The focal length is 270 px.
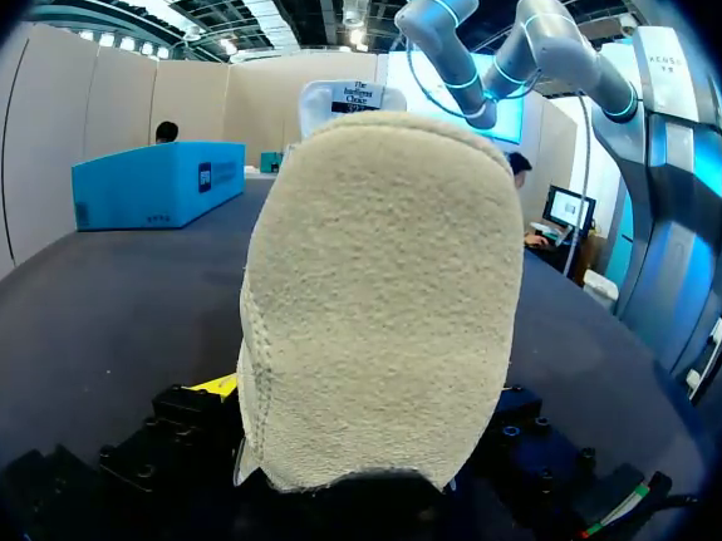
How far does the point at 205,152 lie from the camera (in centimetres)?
39.2

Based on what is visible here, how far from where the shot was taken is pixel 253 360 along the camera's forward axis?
0.05 metres

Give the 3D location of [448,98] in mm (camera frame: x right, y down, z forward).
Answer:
(650, -1243, 1557)

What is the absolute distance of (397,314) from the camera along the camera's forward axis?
0.05 meters

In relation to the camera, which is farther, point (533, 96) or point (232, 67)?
point (232, 67)

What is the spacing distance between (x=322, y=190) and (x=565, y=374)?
0.22 metres

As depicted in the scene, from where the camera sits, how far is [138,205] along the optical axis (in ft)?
1.04

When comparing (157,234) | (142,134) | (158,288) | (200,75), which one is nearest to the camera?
(158,288)

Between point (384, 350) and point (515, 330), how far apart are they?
212 millimetres

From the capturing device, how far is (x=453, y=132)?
4.8 centimetres

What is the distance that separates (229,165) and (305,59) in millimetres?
2175

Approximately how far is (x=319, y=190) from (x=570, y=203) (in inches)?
107.65

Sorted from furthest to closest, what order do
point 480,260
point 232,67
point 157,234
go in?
1. point 232,67
2. point 157,234
3. point 480,260

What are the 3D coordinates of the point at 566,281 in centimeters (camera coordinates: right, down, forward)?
(34.0, 1.7, 34.1)

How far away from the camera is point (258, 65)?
1.88 metres

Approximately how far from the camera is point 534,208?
2192 millimetres

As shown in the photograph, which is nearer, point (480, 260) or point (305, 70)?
point (480, 260)

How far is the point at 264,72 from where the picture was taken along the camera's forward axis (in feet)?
6.26

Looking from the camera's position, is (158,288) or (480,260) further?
(158,288)

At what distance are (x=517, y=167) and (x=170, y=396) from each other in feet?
7.08

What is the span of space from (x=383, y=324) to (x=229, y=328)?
0.516 ft

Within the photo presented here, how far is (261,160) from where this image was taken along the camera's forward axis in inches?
70.25

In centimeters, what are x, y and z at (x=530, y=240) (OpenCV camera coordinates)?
(129.8, -23.2, 172.6)
